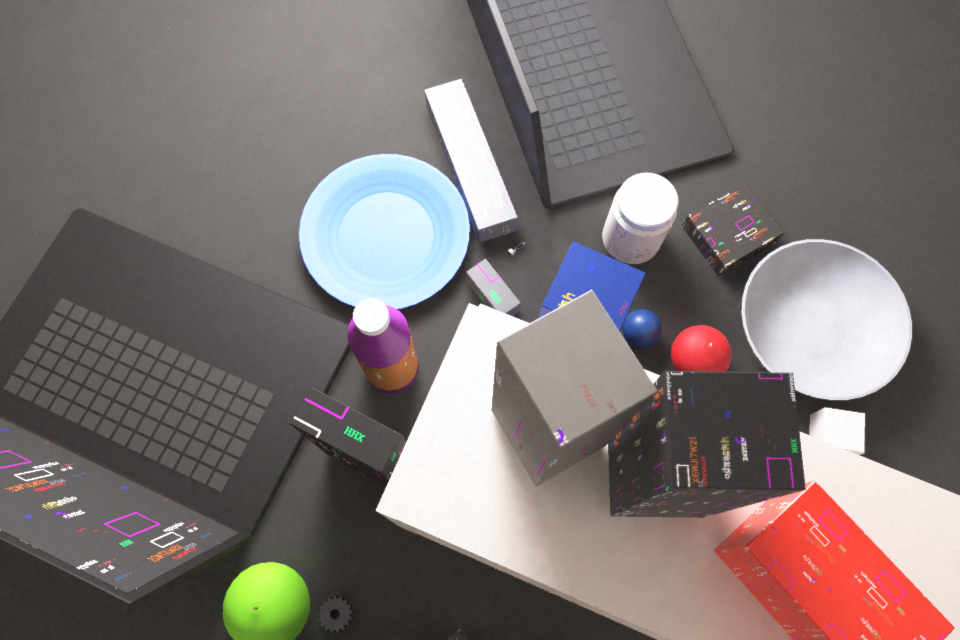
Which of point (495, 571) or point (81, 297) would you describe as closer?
point (495, 571)

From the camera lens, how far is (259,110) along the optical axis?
962 mm

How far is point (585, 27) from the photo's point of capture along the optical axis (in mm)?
984

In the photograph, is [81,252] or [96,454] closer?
[96,454]

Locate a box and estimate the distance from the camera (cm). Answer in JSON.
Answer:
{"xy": [349, 436], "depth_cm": 66.2}

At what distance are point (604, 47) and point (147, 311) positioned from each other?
0.61 m

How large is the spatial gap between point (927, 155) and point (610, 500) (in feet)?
2.08

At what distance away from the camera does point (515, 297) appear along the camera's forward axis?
0.86 m

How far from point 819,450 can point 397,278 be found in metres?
0.47

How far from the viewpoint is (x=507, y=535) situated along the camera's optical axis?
2.009ft

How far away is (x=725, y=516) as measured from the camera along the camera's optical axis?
61.7 cm

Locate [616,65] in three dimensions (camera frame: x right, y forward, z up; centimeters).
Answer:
(16.5, 96.9, 30.8)

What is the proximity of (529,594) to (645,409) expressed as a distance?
37.7 centimetres

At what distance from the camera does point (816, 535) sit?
1.766 feet

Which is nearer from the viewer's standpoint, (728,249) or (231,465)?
(231,465)

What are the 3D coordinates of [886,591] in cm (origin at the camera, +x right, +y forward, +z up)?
(26.7, 52.7, -17.9)

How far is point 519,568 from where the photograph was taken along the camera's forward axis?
60.5 cm

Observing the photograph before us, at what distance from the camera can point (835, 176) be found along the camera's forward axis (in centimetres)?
93.7
